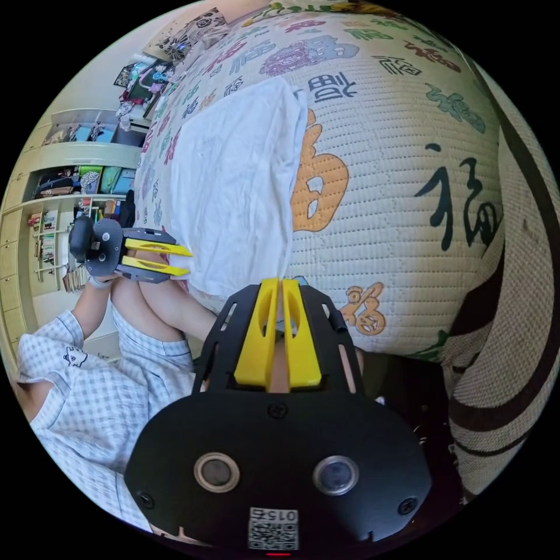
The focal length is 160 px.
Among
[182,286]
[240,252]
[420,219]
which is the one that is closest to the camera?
[420,219]

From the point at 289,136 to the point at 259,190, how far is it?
0.266ft

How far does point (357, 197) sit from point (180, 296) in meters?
0.414

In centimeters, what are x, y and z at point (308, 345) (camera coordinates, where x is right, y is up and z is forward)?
(1.4, -2.9, 7.2)

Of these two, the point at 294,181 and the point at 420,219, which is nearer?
the point at 420,219

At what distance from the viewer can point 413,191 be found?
0.106 meters

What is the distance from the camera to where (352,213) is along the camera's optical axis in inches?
5.60

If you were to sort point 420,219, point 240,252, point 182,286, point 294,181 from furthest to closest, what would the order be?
point 182,286 > point 240,252 > point 294,181 > point 420,219

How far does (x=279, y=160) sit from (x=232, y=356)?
20.7cm

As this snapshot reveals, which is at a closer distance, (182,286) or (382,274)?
(382,274)

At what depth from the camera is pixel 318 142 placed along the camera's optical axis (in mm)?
143

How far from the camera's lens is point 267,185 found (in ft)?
0.592

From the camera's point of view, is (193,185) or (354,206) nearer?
(354,206)

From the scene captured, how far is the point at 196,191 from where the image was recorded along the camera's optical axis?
0.862ft

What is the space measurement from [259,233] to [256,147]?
0.125m

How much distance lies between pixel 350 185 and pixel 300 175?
5.8cm

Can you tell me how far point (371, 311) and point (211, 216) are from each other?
0.844ft

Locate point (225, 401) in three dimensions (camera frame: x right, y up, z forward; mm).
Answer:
(-18, -40, 46)

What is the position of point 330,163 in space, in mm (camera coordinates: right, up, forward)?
(55, 126, 142)

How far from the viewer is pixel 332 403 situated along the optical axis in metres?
0.045

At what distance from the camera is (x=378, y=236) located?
13.3 cm

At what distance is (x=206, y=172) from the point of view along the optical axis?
0.238 metres

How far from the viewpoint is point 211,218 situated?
23.8 centimetres
